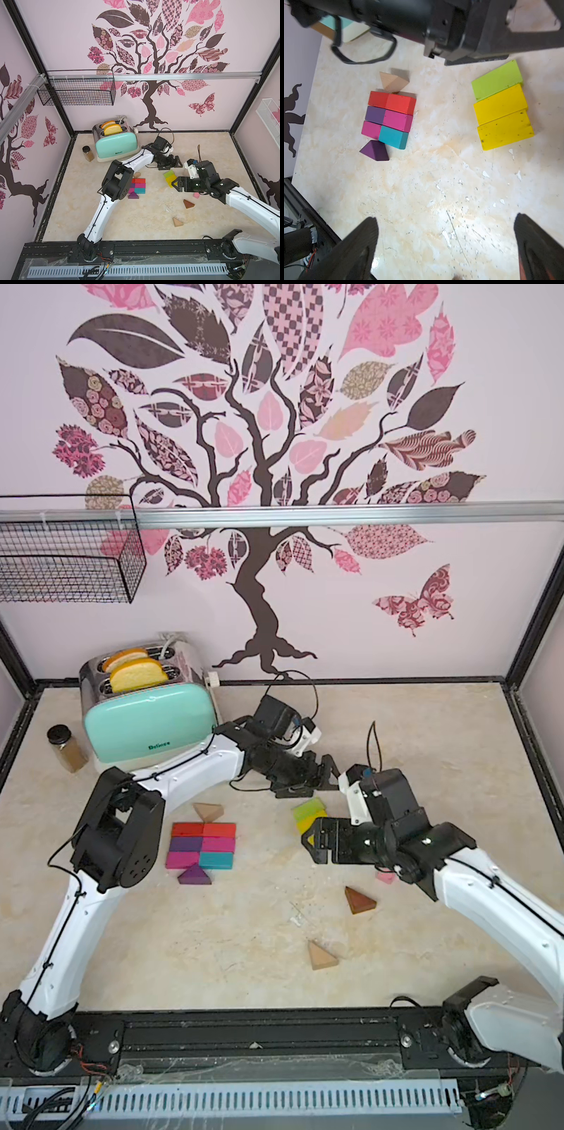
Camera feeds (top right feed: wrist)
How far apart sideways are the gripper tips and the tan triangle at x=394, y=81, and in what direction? Left 9 centimetres
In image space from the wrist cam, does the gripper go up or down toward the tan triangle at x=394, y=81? Up
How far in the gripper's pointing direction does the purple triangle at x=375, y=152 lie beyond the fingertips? Roughly 18 centimetres
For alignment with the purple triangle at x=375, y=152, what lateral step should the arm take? Left 13 centimetres
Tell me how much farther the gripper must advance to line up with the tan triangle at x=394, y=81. Roughly 23 centimetres
